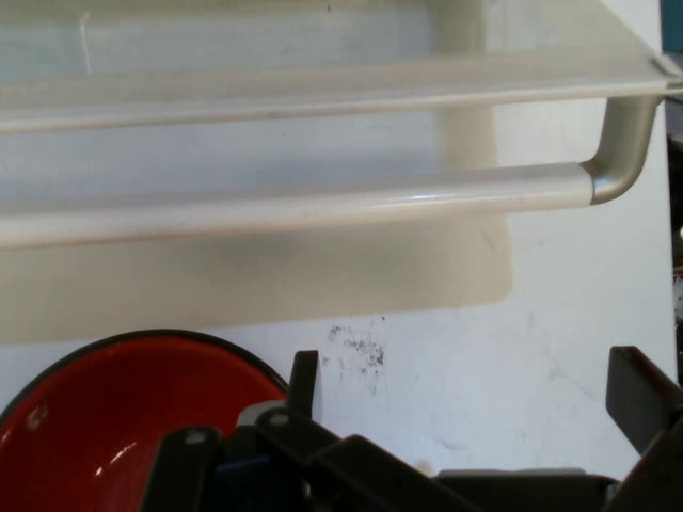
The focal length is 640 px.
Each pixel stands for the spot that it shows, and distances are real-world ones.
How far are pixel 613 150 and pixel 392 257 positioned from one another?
145mm

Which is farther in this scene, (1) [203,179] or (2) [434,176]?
(1) [203,179]

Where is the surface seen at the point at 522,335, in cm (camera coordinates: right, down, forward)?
(10.4, 4.6, 37.3)

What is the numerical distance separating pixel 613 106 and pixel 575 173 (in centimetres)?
3.1

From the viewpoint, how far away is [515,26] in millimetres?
447

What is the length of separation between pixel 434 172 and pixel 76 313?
0.23m

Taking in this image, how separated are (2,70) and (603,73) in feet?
1.22

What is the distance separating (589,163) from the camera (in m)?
0.29

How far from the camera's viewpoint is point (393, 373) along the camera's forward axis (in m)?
0.36

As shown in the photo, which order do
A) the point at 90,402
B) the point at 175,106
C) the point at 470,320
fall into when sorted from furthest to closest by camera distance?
1. the point at 470,320
2. the point at 90,402
3. the point at 175,106

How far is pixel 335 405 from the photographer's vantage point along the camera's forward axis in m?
0.36

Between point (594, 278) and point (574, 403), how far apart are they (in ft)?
0.25

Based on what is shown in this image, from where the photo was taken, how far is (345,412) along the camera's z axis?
355 millimetres

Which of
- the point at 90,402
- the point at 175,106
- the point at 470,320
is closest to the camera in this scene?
the point at 175,106

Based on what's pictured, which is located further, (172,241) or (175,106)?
(172,241)

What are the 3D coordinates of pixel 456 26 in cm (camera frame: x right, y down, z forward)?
(7.9, -15.8, 44.8)

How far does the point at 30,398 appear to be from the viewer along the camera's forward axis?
294 mm

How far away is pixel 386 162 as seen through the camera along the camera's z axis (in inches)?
16.27

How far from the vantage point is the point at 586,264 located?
0.39 m

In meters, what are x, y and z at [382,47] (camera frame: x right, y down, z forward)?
(0.028, -0.142, 0.443)

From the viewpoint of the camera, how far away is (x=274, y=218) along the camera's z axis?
27.1 cm

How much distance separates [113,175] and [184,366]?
0.15 meters

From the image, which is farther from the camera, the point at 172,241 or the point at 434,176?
the point at 172,241
